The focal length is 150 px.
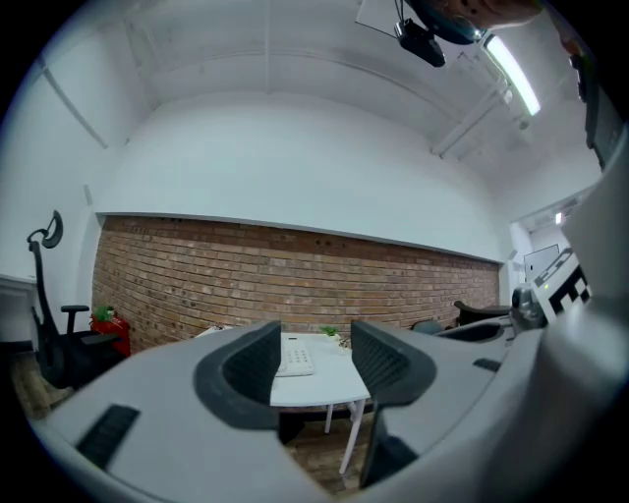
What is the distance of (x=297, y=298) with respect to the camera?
919mm

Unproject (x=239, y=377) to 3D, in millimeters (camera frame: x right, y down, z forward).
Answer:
(-36, 60, 53)

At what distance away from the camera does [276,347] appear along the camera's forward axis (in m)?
0.093

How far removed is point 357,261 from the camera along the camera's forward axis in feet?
3.439

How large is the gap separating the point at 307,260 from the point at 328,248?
17.8cm

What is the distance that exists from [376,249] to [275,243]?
0.755 m

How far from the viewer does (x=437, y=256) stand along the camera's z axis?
1220 millimetres

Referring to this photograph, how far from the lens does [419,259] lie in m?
1.163

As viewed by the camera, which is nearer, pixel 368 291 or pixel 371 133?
pixel 368 291

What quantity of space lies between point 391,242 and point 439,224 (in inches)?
25.09

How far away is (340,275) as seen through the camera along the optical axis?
1.003m

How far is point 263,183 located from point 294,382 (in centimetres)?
105.1

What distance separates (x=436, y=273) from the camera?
1177 mm

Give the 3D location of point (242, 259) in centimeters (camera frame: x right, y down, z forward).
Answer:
(-47.5, 6.0, 91.0)

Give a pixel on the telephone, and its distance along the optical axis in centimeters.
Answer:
(296, 357), 49.3 centimeters

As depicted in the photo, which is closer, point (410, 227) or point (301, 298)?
point (301, 298)

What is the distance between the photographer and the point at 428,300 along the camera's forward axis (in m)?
1.098

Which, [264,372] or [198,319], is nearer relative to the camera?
[264,372]
